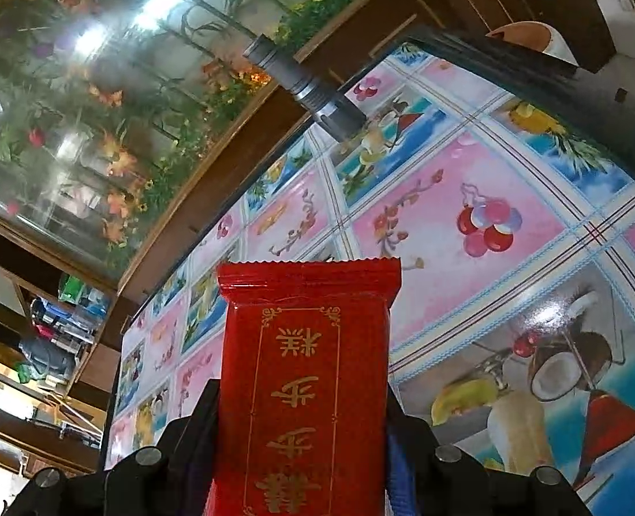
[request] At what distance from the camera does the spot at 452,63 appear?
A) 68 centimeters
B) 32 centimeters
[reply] B
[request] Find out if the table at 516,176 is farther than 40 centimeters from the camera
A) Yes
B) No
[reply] B
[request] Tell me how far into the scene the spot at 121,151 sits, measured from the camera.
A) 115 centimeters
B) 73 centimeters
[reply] A
